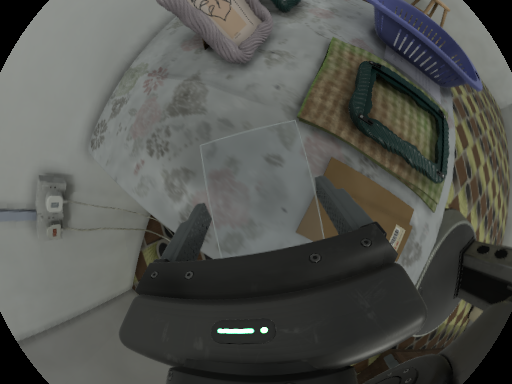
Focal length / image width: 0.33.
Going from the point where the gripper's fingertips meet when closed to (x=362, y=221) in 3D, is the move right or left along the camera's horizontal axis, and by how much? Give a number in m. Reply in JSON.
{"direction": "right", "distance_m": 0.053}

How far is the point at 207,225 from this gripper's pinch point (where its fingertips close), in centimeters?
5.4

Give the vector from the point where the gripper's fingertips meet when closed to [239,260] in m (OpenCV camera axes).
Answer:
(-0.010, 0.020, -0.089)

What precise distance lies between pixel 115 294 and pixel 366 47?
131.5 centimetres

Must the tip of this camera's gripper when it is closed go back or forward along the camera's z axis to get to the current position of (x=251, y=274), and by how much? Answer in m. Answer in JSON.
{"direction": "back", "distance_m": 0.096}

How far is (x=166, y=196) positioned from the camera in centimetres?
22.4

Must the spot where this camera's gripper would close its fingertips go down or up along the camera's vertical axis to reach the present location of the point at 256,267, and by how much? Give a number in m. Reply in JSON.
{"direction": "down", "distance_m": 0.021}

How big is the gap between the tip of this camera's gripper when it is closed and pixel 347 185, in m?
0.11

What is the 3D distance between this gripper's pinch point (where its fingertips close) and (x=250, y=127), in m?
0.11

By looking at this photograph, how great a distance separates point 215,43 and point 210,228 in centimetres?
24.9

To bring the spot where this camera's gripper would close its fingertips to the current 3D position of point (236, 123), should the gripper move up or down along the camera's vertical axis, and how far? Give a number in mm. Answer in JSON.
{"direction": "up", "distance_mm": 98}

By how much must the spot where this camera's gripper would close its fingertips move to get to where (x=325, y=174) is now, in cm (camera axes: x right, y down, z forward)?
(7.9, -2.8, 3.9)

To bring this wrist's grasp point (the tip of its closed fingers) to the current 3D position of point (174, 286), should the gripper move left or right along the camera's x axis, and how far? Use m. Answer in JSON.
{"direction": "left", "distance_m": 0.037}

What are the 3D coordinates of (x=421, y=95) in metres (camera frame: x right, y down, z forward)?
(0.261, -0.152, 0.144)

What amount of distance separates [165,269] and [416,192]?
291 mm

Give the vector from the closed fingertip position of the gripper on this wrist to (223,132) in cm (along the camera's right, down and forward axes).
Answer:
(-4.8, -8.7, 6.5)

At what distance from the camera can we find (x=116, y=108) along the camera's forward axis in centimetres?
26.2

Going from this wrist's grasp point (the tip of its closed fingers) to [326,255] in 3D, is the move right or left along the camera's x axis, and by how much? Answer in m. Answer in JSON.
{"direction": "right", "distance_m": 0.021}

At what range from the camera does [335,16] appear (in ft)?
0.65

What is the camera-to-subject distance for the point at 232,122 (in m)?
0.21
